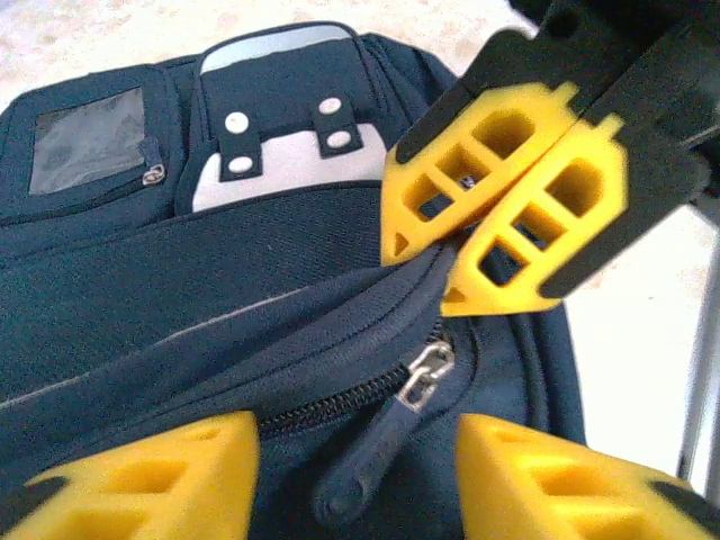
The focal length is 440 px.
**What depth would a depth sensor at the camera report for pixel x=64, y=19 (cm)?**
approx. 45.6 cm

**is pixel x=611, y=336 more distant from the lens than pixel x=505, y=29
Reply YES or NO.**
YES

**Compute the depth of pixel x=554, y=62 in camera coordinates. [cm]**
approx. 9.1 cm

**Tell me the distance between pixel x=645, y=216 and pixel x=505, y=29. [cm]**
approx. 4.9 cm

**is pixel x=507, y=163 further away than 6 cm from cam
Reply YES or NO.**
YES

